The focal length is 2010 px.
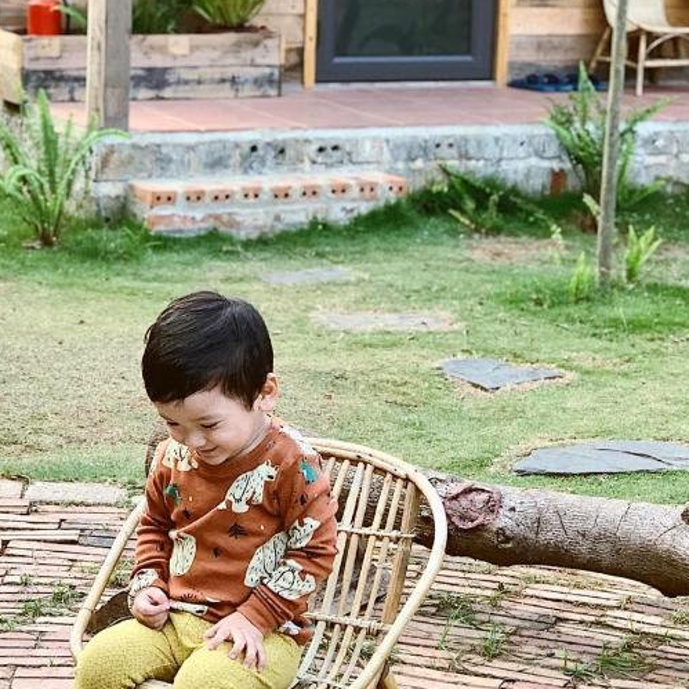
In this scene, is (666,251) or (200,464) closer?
(200,464)

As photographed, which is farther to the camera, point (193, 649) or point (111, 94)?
point (111, 94)

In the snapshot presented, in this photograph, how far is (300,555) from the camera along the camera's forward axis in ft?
12.1

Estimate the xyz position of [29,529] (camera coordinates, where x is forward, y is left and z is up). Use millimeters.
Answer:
(5802, 906, -533)

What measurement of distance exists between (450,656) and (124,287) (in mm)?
4547

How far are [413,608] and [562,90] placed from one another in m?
9.77

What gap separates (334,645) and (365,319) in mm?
5016

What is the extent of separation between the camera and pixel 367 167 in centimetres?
1100

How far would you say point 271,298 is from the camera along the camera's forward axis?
30.1ft

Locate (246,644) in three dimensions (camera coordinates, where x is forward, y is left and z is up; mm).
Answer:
(3571, 175, -534)

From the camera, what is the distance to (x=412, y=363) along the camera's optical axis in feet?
26.4

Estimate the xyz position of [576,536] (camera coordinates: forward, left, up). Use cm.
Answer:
(500, -58, -48)

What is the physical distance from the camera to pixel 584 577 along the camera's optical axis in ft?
18.6

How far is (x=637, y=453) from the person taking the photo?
674 cm

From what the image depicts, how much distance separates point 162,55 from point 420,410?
4905mm

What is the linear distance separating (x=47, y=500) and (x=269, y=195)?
4.62 meters

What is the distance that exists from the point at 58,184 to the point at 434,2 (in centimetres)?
418

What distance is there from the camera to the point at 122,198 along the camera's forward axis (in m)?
10.4

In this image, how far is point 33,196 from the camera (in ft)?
32.3

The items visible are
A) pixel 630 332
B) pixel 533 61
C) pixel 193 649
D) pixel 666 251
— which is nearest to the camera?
pixel 193 649

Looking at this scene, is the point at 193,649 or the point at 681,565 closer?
the point at 193,649

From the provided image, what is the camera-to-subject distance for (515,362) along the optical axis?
813 cm

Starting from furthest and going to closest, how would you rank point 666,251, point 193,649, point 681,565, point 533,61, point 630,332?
point 533,61
point 666,251
point 630,332
point 681,565
point 193,649
